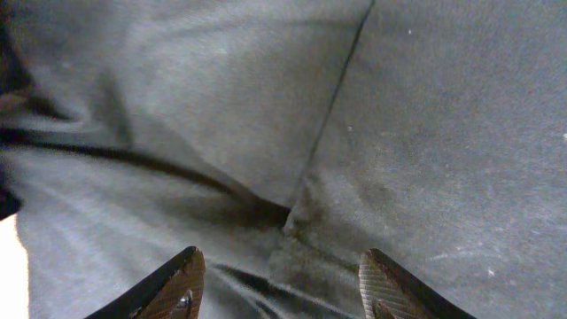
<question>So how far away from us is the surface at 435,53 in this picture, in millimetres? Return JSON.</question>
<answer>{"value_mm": 120}</answer>
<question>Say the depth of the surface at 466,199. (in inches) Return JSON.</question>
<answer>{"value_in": 5.1}</answer>
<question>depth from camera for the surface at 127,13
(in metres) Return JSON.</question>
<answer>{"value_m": 0.145}</answer>
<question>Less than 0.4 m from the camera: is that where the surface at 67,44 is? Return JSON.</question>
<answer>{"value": true}</answer>
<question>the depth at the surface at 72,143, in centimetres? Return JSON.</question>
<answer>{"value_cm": 16.9}</answer>
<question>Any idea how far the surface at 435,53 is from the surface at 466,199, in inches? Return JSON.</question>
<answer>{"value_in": 2.6}</answer>
